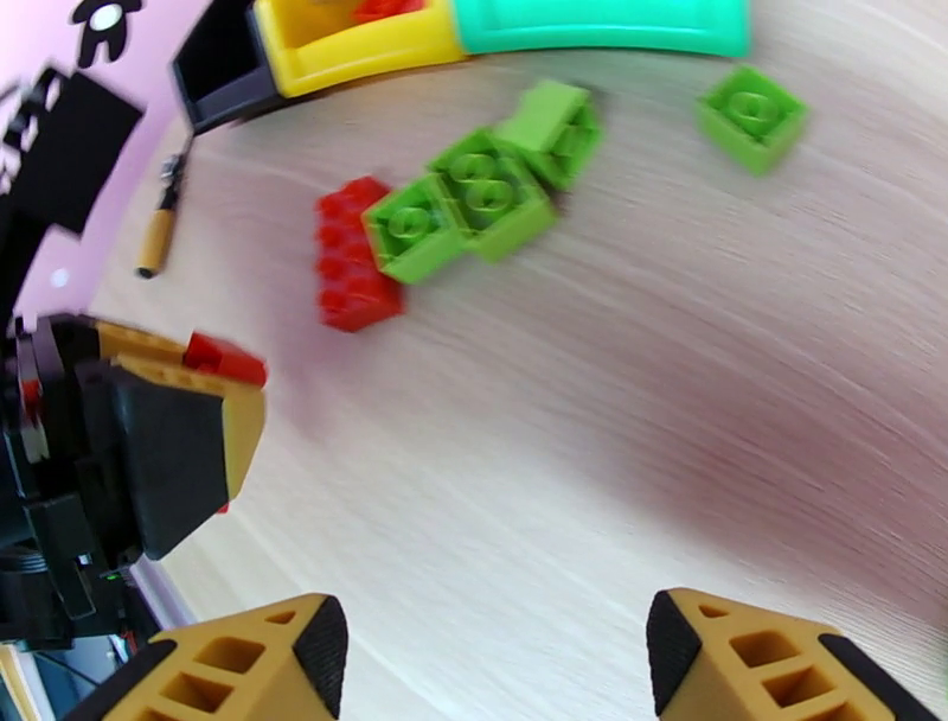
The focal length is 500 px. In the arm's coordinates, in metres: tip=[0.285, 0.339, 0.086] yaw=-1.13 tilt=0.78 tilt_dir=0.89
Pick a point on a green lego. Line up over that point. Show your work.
Green lego: at (748, 114)
Spot straight below the gripper: (588, 560)
Error right in the picture: about 0.077 m
Error up in the picture: about 0.148 m
Picture right, in the arm's axes = (cos(yaw), sin(yaw)) = (cos(-1.13), sin(-1.13)) = (0.427, -0.904)
Picture up, in the arm's axes = (-sin(yaw), cos(yaw)) = (0.904, 0.427)
Move = error right * picture right + error up * picture up = 0.077 * (0.427, -0.904) + 0.148 * (0.904, 0.427) = (0.167, -0.006) m
Goal = tip + move = (0.285, 0.339) + (0.167, -0.006) = (0.452, 0.333) m
Length of the move = sqrt(0.167^2 + (-0.006)^2) = 0.167 m
Lined up to begin with (within 0.02 m)? 0.167 >= 0.02, so no
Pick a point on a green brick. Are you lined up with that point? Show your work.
Green brick: at (555, 128)
Spot straight below the gripper: (588, 560)
Error right in the picture: about 0.005 m, after correcting for the viewing angle (in raw pixels, the point is left of the landing spot)
Error up in the picture: about 0.145 m
Picture right, in the arm's axes = (cos(yaw), sin(yaw)) = (cos(-1.13), sin(-1.13)) = (0.427, -0.904)
Picture up, in the arm's axes = (-sin(yaw), cos(yaw)) = (0.904, 0.427)
Move = error right * picture right + error up * picture up = 0.005 * (0.427, -0.904) + 0.145 * (0.904, 0.427) = (0.133, 0.057) m
Goal = tip + move = (0.285, 0.339) + (0.133, 0.057) = (0.418, 0.396) m
Length of the move = sqrt(0.133^2 + 0.057^2) = 0.145 m
Lined up (within 0.02 m)? 0.145 >= 0.02, so no
